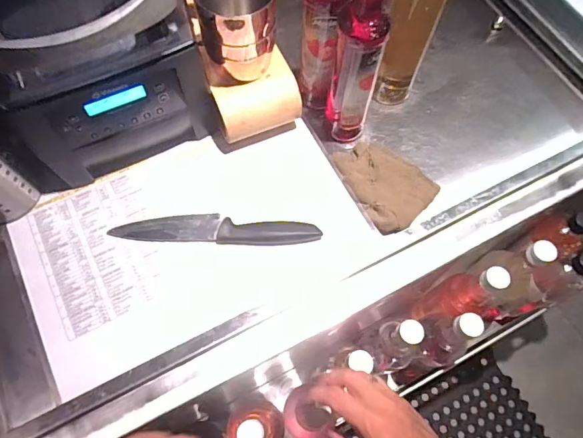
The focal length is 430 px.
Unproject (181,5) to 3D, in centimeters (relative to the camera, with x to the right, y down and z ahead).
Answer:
(-10.9, -21.1, 42.4)

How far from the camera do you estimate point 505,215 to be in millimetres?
561

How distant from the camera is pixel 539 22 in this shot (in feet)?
2.370

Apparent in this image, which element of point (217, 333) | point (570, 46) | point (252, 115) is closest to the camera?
point (217, 333)

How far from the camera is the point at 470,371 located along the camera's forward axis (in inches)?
51.22

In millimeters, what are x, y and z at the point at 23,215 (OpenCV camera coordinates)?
(-339, -5, 541)

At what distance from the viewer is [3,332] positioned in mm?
488

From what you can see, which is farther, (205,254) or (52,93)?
(205,254)

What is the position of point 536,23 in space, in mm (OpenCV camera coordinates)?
(415, -330, 725)

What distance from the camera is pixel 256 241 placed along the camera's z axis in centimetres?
52.8

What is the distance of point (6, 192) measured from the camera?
0.505 metres

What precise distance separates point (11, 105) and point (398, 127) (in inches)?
19.58

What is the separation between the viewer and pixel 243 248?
0.534m

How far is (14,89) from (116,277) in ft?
0.741

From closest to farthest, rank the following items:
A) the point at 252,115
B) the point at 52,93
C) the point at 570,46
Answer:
the point at 52,93 < the point at 252,115 < the point at 570,46

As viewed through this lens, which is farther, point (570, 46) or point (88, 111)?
point (570, 46)

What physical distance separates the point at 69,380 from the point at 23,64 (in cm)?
32.9

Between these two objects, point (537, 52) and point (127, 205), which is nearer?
point (127, 205)

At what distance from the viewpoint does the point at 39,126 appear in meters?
0.458

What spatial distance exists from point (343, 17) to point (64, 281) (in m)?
0.440

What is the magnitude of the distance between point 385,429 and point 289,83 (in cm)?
41.1

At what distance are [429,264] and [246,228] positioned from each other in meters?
0.235

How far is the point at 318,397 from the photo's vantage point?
444 mm
